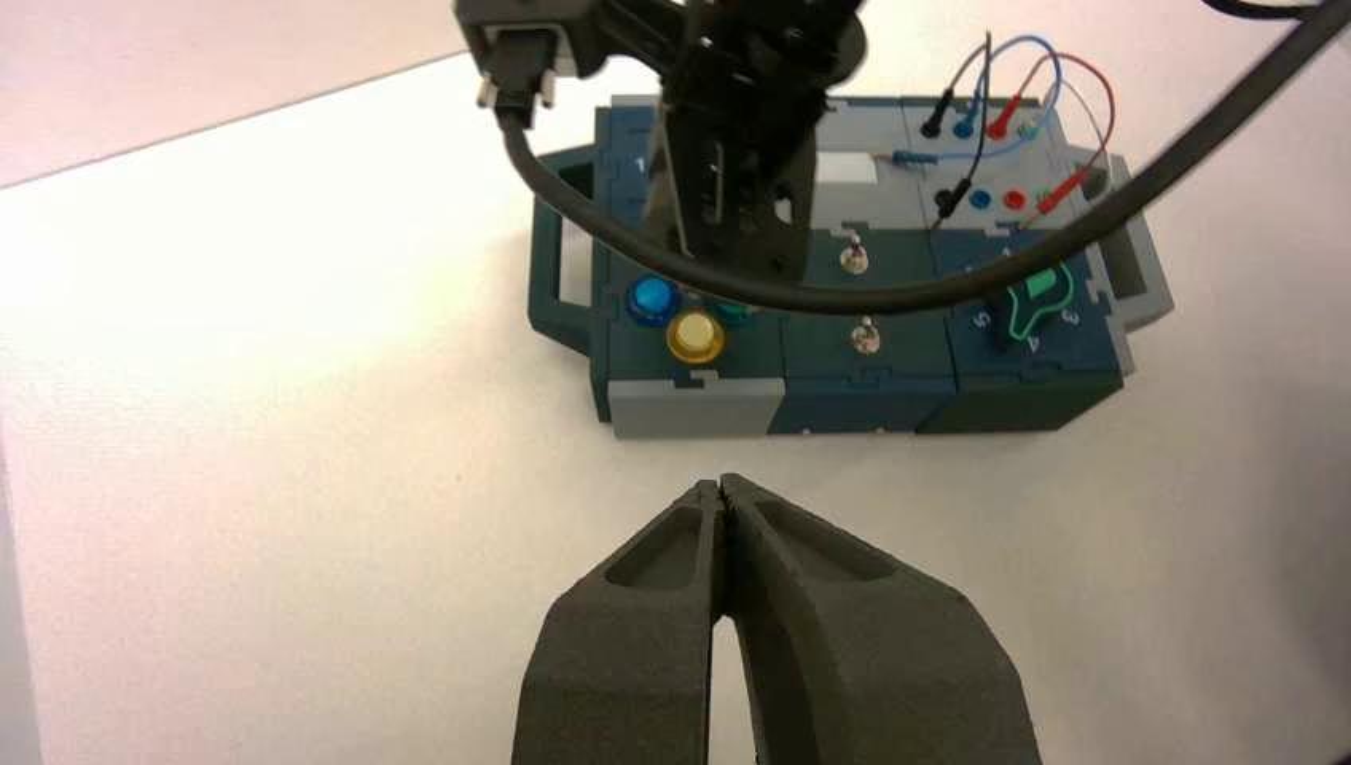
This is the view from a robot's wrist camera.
Calculate the distance from the blue button at (653, 295) to the yellow button at (697, 338). Measure in centimeters.
Answer: 3.6 cm
The yellow button at (697, 338) — how wide is it in reality? Measure in centimeters.
Answer: 3.2 cm
